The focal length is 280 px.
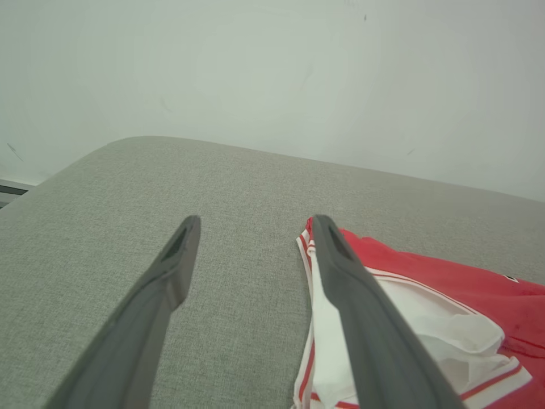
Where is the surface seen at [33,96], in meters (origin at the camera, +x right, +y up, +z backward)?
(-0.598, 0.273, -0.648)

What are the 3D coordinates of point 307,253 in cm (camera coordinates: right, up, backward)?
(3.4, -4.8, -27.2)

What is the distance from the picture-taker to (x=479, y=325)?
0.213m

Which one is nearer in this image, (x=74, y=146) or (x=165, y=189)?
(x=165, y=189)

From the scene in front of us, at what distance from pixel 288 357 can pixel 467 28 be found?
67.4cm

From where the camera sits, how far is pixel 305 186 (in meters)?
0.400

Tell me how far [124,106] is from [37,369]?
2.065ft

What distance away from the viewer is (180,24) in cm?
56.7

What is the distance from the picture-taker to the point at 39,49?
0.595 meters

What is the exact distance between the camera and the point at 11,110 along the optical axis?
66.8 cm

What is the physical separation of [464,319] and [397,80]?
0.529 metres

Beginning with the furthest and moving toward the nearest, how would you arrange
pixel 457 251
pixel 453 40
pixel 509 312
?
pixel 453 40 → pixel 457 251 → pixel 509 312

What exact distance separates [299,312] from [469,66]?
2.070 feet

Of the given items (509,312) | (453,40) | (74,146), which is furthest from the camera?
(74,146)

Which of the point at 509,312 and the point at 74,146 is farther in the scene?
the point at 74,146

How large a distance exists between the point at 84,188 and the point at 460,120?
732 millimetres

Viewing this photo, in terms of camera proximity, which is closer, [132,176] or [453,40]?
[132,176]

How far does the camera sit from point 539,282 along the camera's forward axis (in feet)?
0.988

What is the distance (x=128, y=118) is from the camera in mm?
666

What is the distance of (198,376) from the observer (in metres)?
0.181

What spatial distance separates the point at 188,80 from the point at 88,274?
1.700 feet

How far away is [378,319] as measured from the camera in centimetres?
7.2

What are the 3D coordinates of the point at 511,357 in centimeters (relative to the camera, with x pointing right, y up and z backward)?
(18.2, -11.6, -20.9)
